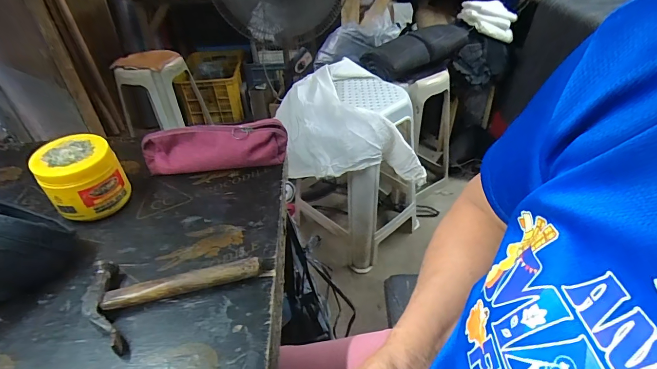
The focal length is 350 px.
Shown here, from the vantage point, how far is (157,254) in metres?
0.45

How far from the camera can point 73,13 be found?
7.016ft

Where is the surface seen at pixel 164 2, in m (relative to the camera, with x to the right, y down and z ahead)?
(-0.898, -0.999, 1.941)

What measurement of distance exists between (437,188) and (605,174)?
1467 millimetres

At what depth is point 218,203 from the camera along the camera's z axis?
0.53 meters

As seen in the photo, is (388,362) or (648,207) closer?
(648,207)

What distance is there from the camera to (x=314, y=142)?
1.06 m

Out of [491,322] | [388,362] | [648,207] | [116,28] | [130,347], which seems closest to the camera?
[648,207]

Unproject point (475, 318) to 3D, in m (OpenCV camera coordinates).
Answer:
(0.096, 0.088, 0.232)

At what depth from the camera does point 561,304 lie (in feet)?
0.60

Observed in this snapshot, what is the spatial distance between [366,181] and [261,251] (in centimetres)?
70.2

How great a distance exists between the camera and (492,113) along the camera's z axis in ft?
5.48

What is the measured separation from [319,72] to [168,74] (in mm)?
802

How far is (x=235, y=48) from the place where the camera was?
237.8 centimetres

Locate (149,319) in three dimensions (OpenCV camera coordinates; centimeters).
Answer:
(-19.3, 14.6, 38.2)

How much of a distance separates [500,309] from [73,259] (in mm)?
476

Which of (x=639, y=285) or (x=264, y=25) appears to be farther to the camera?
(x=264, y=25)

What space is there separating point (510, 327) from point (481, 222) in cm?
16.7

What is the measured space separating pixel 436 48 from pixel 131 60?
1.33 metres

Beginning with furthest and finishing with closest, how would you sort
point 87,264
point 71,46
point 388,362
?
1. point 71,46
2. point 87,264
3. point 388,362

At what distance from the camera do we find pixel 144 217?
0.51 metres

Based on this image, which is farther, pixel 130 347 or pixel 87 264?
pixel 87 264

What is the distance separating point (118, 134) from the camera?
2.25 metres
